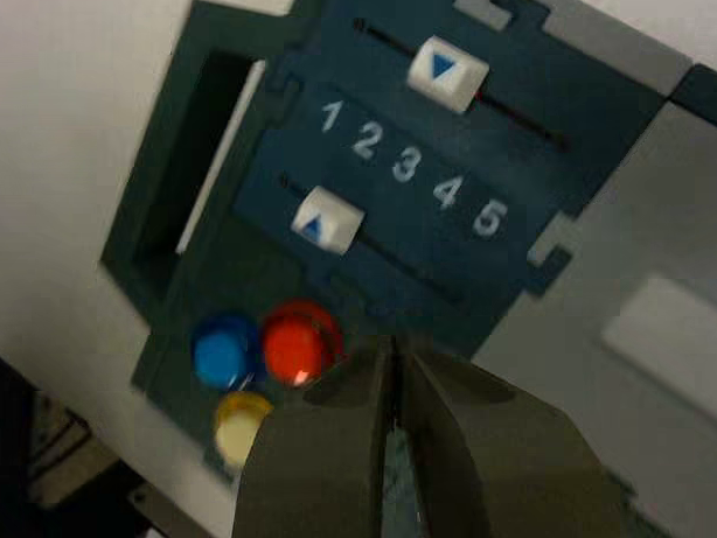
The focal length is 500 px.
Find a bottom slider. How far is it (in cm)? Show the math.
Position in the image: (328, 219)
Endpoints: (299, 204), (354, 237)
Size in the image = sqrt((354 - 299)^2 + (237 - 204)^2) = 64 px
Actual size ≈ 2.0 cm
Distance from the camera = focal length * actual size / size in the image = 500 * 2.0 / 64 = 15.6 cm
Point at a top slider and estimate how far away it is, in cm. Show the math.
Position in the image: (449, 74)
Endpoints: (414, 57), (476, 91)
Size in the image = sqrt((476 - 414)^2 + (91 - 57)^2) = 71 px
Actual size ≈ 1.9 cm
Distance from the camera = focal length * actual size / size in the image = 500 * 1.9 / 71 = 13.4 cm
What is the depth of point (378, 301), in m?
0.167
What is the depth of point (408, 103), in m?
0.150
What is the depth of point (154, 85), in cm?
29.1
